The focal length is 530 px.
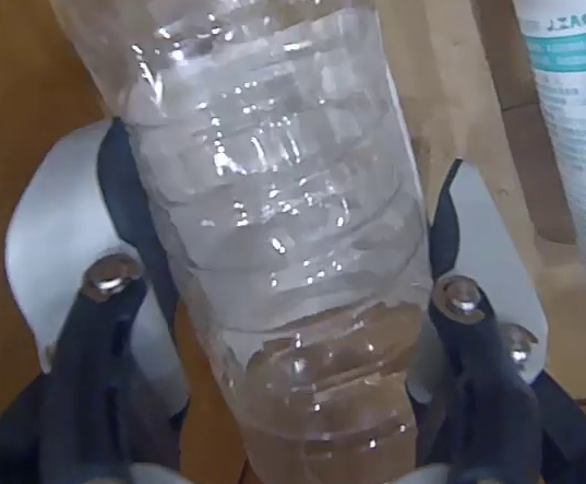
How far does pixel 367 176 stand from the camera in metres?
0.11

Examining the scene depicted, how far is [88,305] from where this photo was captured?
0.290 ft

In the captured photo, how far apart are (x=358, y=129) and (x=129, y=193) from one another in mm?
48

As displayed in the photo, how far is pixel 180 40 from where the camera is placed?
92 mm

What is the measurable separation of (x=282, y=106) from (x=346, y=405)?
70 millimetres

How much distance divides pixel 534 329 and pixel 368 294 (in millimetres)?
34

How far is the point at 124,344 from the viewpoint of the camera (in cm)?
8.6

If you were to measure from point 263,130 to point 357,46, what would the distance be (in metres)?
0.03

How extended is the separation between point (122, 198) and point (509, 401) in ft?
0.25

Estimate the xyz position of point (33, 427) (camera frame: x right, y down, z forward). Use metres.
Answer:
(-0.038, 0.027, 0.080)

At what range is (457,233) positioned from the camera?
4.32 inches

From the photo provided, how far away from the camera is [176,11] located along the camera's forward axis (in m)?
0.09

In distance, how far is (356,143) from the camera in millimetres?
105

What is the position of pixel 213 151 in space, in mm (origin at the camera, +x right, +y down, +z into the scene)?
(-15, -18, 101)

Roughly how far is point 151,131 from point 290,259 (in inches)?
1.50

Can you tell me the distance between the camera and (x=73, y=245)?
0.10 metres

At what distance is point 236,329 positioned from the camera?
11.9 cm

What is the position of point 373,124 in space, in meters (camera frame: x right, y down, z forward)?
(0.017, -0.024, 0.106)
